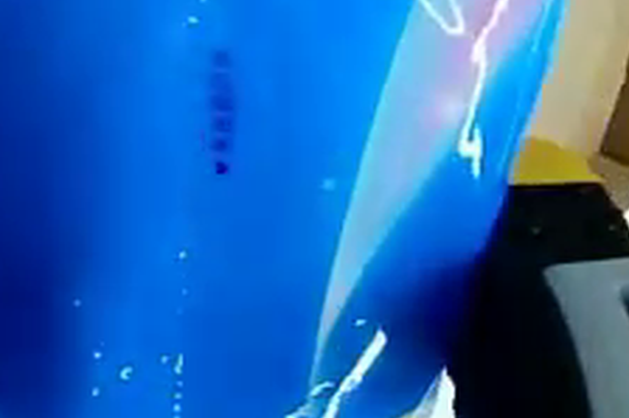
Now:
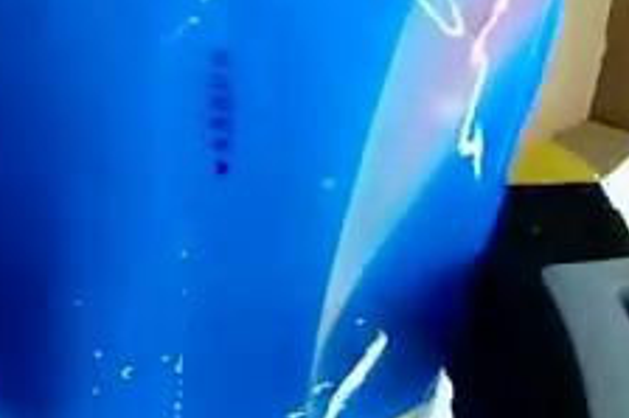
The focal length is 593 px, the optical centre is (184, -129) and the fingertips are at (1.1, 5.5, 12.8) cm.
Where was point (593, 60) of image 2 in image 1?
[618, 71]
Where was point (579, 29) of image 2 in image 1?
[607, 42]
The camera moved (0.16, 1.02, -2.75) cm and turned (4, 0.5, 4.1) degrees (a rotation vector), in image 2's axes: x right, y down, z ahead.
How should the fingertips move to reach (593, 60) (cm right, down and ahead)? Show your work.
Match in image 1: (618, 71)
Lens distortion: too large to triangulate
Depth ≈ 22.9 cm
Right of the camera ≈ 20.1 cm
Down from the camera ≈ 9.3 cm
Offset = (right, down, depth) − fingertips = (20.1, 9.3, 22.9) − (1.1, 5.5, 12.8) = (19.0, 3.8, 10.1) cm
Between the fingers? no
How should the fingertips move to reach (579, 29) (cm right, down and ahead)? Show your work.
Match in image 1: (607, 42)
Lens distortion: too large to triangulate
Depth ≈ 22.1 cm
Right of the camera ≈ 18.2 cm
Down from the camera ≈ 7.3 cm
Offset = (right, down, depth) − fingertips = (18.2, 7.3, 22.1) − (1.1, 5.5, 12.8) = (17.1, 1.8, 9.3) cm
Between the fingers? no
